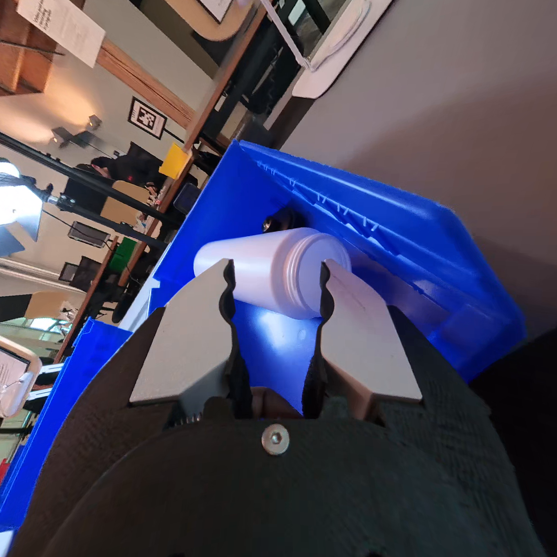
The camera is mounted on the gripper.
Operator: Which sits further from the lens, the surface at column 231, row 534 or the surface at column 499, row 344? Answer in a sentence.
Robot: Of the surface at column 499, row 344 and the surface at column 231, row 534, the one with the larger depth is the surface at column 499, row 344.
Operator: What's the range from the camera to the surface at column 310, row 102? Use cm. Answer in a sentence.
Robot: The depth at the surface at column 310, row 102 is 40.7 centimeters.
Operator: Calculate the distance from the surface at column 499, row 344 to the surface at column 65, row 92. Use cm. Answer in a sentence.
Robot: The distance from the surface at column 499, row 344 to the surface at column 65, row 92 is 719.5 centimeters.
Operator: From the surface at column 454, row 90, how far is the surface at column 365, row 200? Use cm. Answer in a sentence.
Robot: A string stretched from the surface at column 454, row 90 to the surface at column 365, row 200 would measure 19.9 centimeters.
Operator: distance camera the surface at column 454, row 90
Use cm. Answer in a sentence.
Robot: In camera coordinates, the surface at column 454, row 90 has a depth of 19.6 centimeters.
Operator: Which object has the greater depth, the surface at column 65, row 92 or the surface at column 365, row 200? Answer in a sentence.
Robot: Of the two, the surface at column 65, row 92 and the surface at column 365, row 200, the farther is the surface at column 65, row 92.
